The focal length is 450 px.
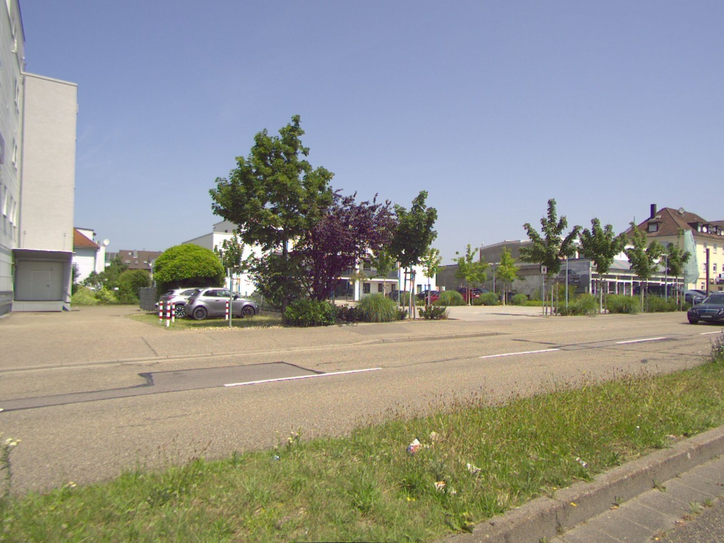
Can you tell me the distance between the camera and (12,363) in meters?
8.31

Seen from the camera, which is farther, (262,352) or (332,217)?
(332,217)

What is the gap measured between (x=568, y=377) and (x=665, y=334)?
38.5 feet

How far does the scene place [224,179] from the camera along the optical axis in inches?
598

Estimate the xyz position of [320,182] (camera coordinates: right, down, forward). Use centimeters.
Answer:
(-151, -312, 1615)

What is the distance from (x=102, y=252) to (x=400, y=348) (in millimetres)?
60087

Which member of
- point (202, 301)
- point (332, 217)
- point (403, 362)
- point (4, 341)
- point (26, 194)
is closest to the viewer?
point (403, 362)

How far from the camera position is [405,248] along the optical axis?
18.9 m

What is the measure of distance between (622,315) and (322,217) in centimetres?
1928

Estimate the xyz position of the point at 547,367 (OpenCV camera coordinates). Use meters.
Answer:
(3.56, 1.78, 8.71)

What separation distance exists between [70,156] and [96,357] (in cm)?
2594

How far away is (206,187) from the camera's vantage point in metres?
15.6

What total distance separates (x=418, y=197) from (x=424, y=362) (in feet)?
34.6

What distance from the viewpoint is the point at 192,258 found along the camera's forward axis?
27016mm

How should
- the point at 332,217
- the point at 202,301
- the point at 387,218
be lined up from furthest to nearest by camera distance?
1. the point at 202,301
2. the point at 387,218
3. the point at 332,217

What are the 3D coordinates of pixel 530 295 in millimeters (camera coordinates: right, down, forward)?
(18182, 2461, 48970)

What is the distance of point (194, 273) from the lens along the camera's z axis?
27958 millimetres

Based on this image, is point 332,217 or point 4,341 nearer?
point 4,341

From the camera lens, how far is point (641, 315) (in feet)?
85.8

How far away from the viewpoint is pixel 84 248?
5320 centimetres

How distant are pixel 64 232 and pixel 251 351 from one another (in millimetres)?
25187

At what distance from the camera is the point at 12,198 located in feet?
88.3

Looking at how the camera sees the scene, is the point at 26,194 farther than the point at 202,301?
Yes
